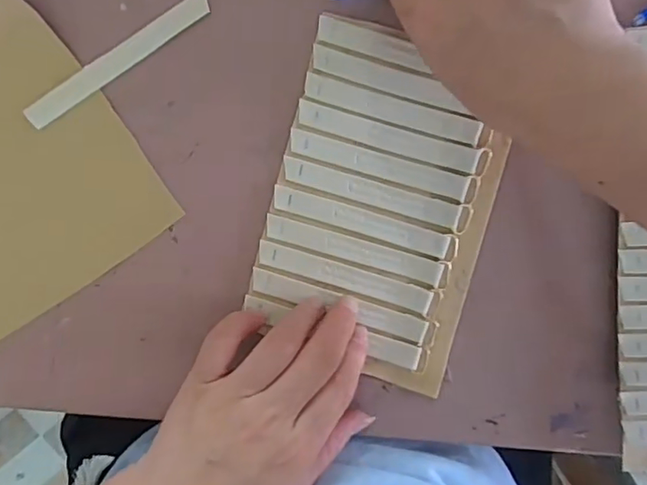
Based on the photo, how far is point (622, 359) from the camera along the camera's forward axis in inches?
12.34

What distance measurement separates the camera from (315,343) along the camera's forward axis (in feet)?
0.91

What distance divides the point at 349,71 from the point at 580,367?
214 mm

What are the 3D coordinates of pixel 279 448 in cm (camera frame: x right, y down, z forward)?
(-2.2, 9.9, 26.6)

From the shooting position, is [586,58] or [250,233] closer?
[586,58]

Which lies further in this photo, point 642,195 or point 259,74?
point 259,74

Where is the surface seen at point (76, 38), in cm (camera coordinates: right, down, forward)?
(-13.4, -11.0, 29.7)

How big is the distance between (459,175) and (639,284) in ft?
0.37

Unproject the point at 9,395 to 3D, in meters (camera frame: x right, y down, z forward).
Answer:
(-0.179, 0.087, 0.311)

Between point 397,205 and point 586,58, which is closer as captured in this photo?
point 586,58

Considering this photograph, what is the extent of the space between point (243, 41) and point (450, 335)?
0.654ft

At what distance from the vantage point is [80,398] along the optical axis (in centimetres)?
31.2

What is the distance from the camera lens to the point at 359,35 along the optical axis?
0.31 metres

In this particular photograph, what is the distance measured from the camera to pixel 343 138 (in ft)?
1.01

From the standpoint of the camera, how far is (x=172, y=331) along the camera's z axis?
1.031ft

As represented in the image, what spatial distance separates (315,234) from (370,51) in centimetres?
10.4

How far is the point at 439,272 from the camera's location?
315mm

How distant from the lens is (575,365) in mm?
327

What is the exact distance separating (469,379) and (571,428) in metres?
0.07

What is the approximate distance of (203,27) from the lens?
11.90 inches

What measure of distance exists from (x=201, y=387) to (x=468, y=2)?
0.22 meters
